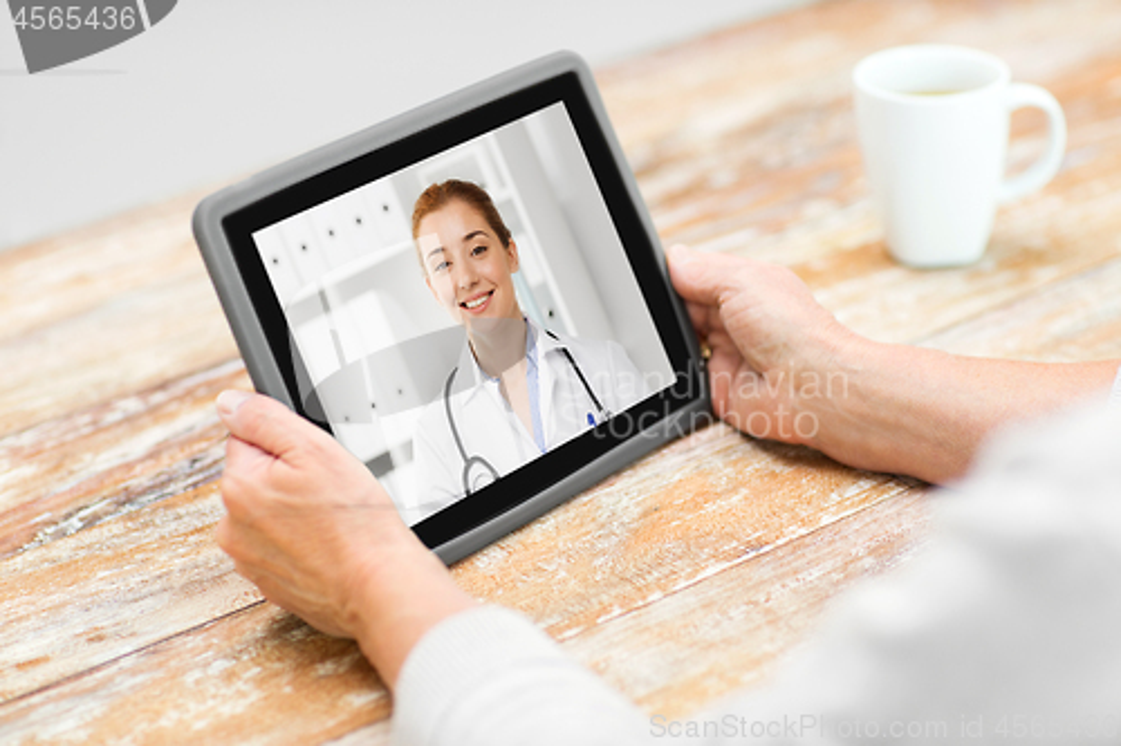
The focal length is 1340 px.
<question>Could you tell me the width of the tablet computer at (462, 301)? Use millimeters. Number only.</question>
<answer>225</answer>
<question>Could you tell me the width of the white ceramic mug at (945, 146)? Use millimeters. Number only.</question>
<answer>119</answer>
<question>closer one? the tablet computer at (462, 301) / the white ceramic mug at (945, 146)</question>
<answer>tablet computer</answer>
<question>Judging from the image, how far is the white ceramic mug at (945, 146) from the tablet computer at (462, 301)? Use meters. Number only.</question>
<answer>0.289</answer>
